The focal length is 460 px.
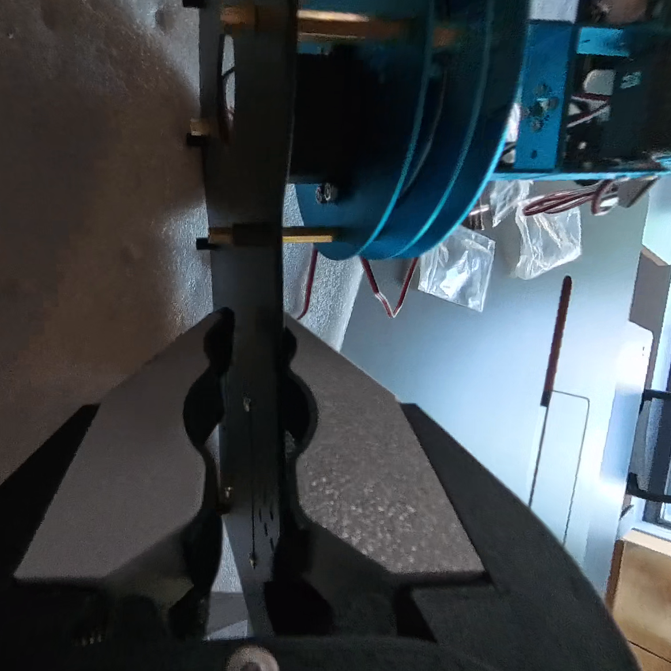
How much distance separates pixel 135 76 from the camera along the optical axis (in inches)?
8.10

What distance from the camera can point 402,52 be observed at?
0.446ft

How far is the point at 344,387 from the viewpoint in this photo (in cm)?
10.1

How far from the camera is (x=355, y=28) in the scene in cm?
12.8

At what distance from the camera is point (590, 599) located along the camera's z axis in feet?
0.22

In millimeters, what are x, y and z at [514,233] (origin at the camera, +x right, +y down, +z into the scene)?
(149, -89, 448)

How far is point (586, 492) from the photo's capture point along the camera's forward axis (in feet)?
1.99

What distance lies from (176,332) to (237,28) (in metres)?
0.15

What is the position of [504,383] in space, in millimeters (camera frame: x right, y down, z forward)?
(147, 45, 460)

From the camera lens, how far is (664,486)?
84.23 inches

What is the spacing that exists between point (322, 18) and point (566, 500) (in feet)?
1.91

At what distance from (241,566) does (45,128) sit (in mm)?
203

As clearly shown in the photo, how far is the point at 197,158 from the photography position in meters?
0.23

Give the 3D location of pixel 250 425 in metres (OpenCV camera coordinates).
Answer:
(-0.029, 0.029, 0.145)

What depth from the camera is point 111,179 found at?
201 mm
